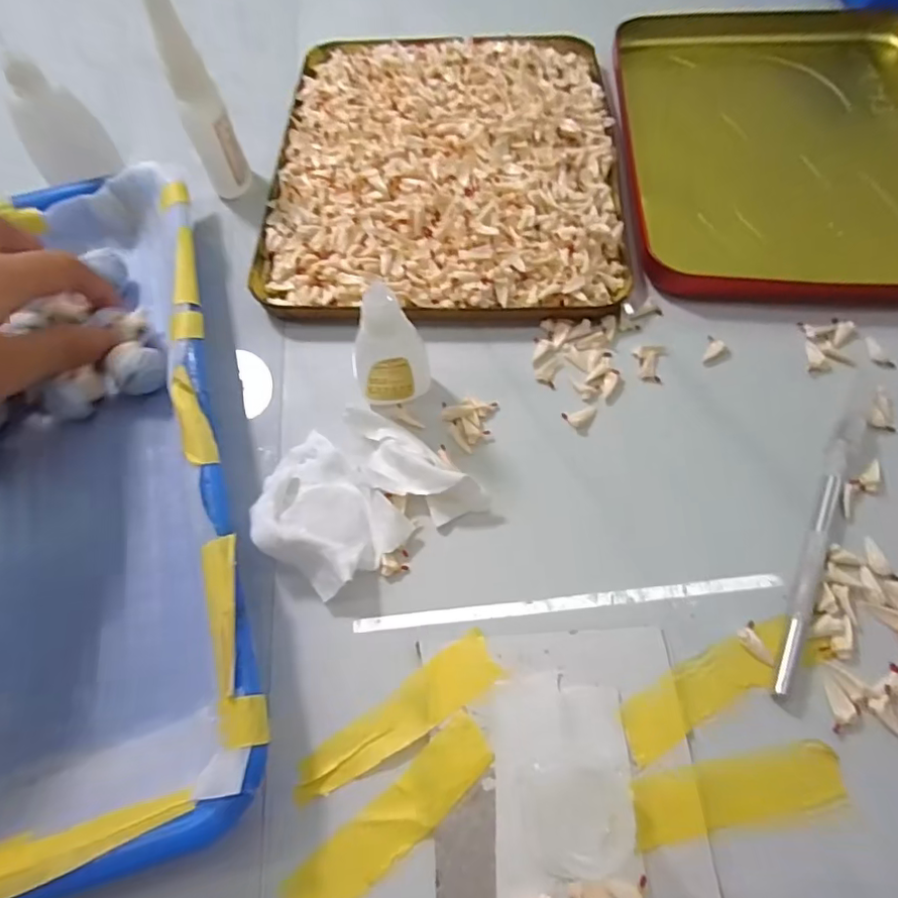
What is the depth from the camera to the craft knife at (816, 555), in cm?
23.4
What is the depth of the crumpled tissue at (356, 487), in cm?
24.3
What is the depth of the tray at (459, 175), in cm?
33.3
